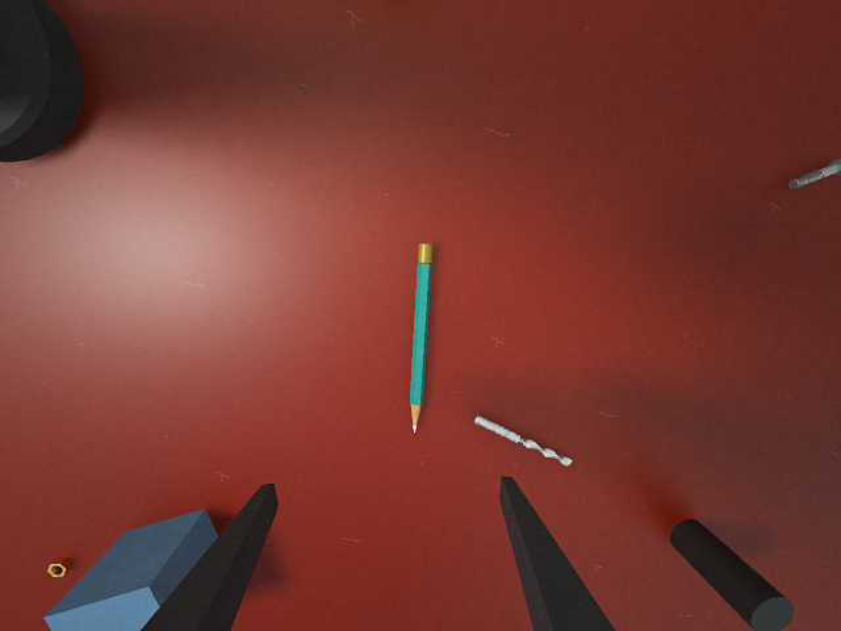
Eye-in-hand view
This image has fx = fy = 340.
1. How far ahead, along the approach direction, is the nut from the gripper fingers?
2.8 inches
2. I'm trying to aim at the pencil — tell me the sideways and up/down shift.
right 0.5 inches / up 0.4 inches
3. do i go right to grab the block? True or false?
false
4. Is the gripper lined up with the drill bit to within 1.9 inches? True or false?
false
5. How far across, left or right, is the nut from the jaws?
left 8.8 inches
